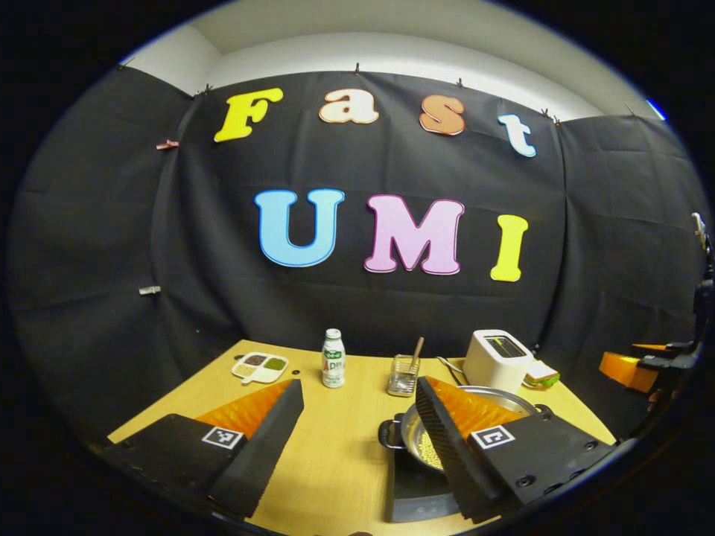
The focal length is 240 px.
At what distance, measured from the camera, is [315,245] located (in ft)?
2.686

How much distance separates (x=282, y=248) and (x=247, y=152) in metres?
0.476

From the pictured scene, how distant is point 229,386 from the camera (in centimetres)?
51.6

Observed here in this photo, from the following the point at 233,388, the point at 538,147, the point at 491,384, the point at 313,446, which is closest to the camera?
the point at 313,446

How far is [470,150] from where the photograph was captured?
749 millimetres

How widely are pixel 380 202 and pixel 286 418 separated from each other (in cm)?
79.6

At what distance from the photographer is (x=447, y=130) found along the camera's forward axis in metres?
0.746

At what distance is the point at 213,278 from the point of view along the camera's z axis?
2.615ft

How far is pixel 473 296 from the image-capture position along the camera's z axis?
840 millimetres

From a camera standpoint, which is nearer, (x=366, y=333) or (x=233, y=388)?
(x=233, y=388)

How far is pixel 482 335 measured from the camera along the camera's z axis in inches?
23.45

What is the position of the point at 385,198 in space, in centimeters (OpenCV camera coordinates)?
(9.8, -27.9, 80.2)

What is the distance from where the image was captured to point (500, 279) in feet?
2.707

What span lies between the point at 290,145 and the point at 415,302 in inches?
32.36

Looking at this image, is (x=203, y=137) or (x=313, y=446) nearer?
(x=313, y=446)

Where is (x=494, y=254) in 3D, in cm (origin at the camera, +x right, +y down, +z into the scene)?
(52.9, -5.9, 80.9)

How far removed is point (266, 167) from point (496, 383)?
1070 mm

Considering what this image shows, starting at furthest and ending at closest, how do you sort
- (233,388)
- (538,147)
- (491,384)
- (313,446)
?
1. (538,147)
2. (233,388)
3. (491,384)
4. (313,446)

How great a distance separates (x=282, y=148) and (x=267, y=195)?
0.723ft

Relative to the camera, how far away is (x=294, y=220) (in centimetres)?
80.8

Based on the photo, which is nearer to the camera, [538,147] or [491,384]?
[491,384]

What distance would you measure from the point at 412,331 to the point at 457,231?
456 millimetres

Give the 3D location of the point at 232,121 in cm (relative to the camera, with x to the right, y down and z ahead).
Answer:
(-55.1, -73.6, 75.4)
